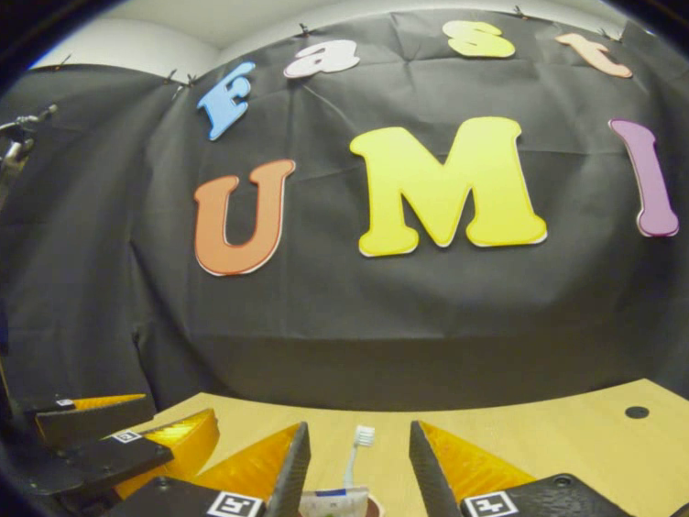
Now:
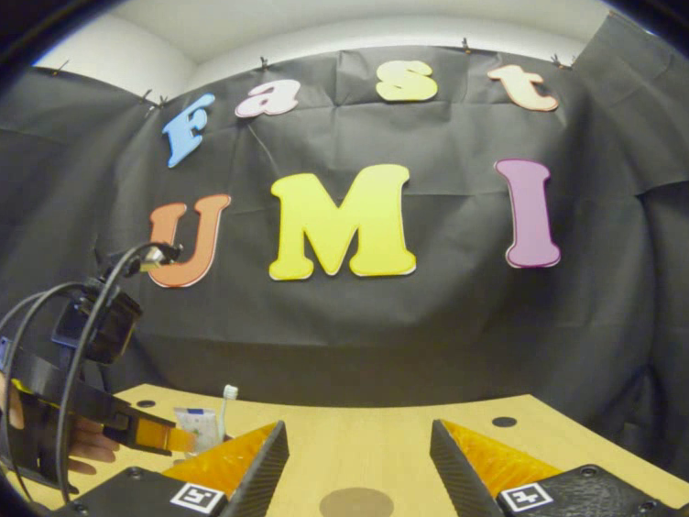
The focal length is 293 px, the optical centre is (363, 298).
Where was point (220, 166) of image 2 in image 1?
[275, 130]
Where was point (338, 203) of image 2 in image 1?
[441, 159]
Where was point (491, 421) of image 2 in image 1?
[624, 412]
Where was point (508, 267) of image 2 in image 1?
[640, 235]
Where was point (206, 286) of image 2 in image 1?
[274, 271]
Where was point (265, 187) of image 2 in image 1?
[341, 145]
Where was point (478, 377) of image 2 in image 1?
[607, 365]
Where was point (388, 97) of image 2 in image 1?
[464, 52]
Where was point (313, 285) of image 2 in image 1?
[420, 261]
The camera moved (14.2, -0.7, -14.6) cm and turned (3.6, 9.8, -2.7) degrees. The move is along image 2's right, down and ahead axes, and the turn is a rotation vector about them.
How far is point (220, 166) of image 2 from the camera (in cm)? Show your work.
Same point in image 1: (275, 130)
Lens distortion: too large to triangulate
Depth by eye ≈ 78.2 cm
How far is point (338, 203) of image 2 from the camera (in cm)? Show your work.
Same point in image 1: (441, 159)
Lens distortion: too large to triangulate
Depth by eye ≈ 71.0 cm
